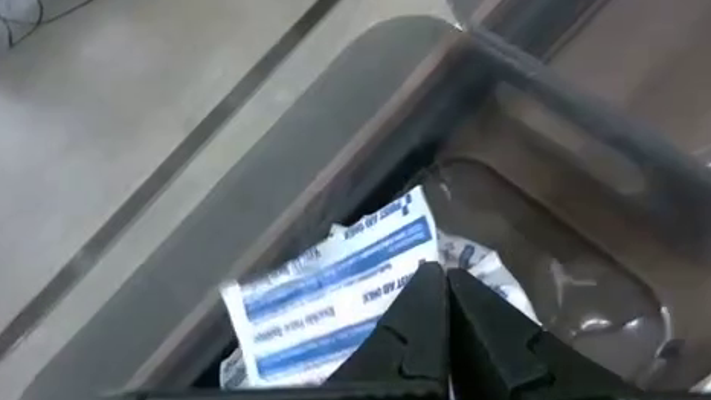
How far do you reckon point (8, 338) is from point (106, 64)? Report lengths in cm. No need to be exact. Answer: 99 centimeters
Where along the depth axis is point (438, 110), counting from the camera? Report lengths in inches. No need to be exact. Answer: 8 inches
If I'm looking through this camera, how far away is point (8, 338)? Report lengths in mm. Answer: 1592 millimeters
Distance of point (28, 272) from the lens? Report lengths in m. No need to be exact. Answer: 1.66 meters
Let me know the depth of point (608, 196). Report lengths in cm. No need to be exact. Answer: 19 centimeters
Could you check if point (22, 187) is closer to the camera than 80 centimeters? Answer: No
